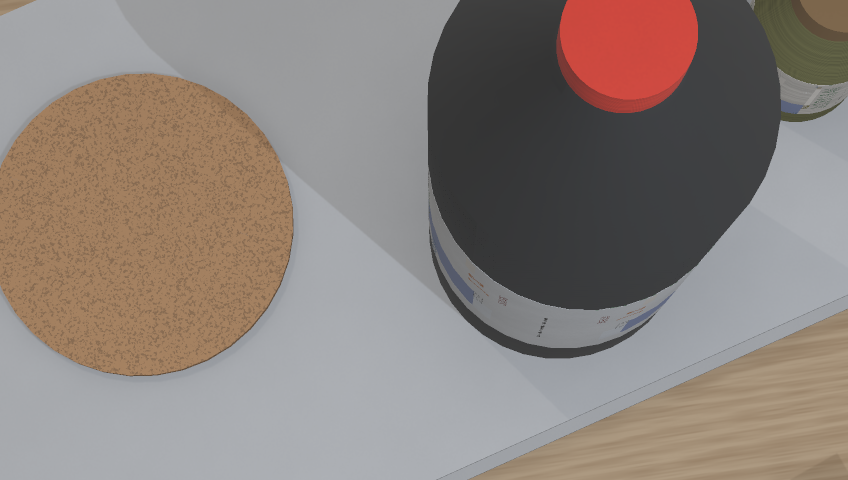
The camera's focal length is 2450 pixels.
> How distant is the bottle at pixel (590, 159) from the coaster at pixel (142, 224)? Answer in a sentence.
The segment joining the coaster at pixel (142, 224) and the bottle at pixel (590, 159) has a length of 302 millimetres.
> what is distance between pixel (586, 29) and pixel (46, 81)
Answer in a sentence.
The straight-line distance between pixel (586, 29) and pixel (46, 81) is 357 millimetres.
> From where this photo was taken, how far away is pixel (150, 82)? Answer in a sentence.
Pixel (150, 82) has a depth from the camera of 842 millimetres.
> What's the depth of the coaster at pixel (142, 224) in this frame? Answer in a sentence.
Looking through the camera, the coaster at pixel (142, 224) is about 835 millimetres away.
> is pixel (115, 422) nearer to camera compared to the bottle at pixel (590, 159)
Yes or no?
No.
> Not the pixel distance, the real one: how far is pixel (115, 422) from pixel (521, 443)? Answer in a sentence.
A straight line from pixel (115, 422) to pixel (521, 443) would be 205 millimetres long.
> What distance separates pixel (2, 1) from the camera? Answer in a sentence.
The distance from the camera to pixel (2, 1) is 1007 millimetres.
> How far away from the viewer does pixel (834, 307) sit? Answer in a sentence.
The depth of pixel (834, 307) is 983 millimetres.
